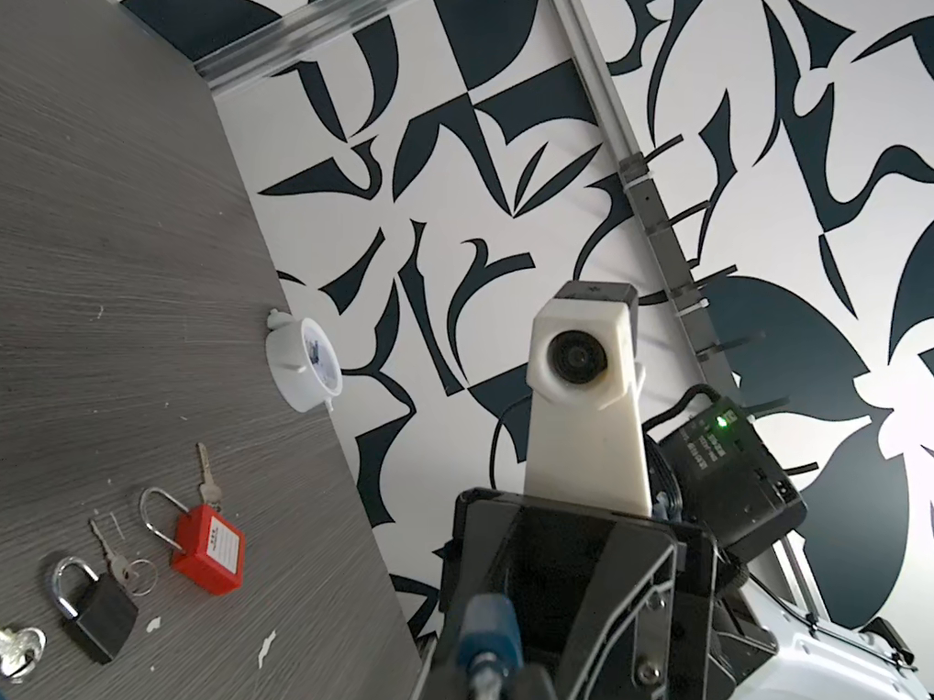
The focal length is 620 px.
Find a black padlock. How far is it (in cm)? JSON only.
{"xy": [105, 615], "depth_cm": 31.2}
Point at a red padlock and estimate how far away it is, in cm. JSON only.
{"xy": [210, 546], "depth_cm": 39.6}
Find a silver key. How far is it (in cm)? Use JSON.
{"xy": [20, 645], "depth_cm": 27.1}
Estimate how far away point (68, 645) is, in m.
0.297
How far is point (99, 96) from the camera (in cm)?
50.3
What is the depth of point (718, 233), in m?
0.750
